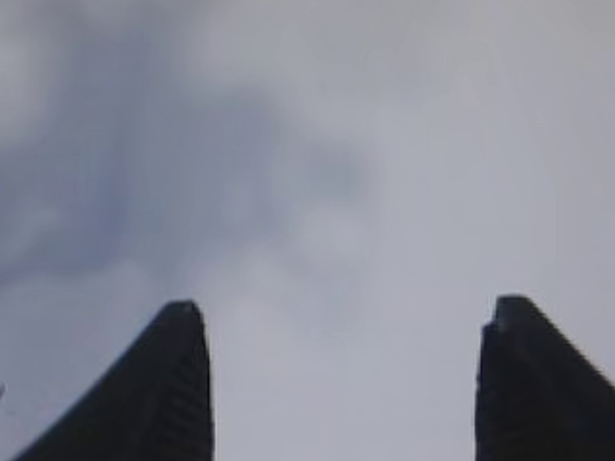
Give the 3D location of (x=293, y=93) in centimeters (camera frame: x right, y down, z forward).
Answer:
(-0.7, -6.2, 42.3)

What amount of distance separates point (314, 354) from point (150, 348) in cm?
30.5

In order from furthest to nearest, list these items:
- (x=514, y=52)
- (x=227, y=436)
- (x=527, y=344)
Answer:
1. (x=514, y=52)
2. (x=227, y=436)
3. (x=527, y=344)

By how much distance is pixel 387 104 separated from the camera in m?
0.42

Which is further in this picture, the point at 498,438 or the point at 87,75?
the point at 87,75

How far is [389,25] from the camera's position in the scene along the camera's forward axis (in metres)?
0.43

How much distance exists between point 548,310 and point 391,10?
0.503 ft

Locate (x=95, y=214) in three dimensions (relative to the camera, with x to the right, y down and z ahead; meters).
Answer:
(-0.091, -0.007, 0.411)

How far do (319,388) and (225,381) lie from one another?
3.9 cm

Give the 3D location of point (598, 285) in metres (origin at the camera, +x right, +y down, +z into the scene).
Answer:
(0.128, 0.024, 0.415)

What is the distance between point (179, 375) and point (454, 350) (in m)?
0.32

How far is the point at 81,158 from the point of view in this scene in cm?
41.4

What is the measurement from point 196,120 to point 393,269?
109mm

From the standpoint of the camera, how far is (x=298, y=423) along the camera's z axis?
401mm

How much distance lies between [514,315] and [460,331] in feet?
0.99

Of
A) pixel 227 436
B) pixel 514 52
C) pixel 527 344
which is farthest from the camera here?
pixel 514 52

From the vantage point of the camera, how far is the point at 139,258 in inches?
16.09

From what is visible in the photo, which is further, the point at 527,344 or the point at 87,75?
the point at 87,75

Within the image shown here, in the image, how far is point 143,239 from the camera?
16.14 inches

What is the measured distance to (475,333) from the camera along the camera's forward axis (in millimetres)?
410

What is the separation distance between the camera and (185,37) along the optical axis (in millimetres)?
425

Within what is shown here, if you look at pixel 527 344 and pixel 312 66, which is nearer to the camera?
pixel 527 344

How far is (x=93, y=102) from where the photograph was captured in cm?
41.8
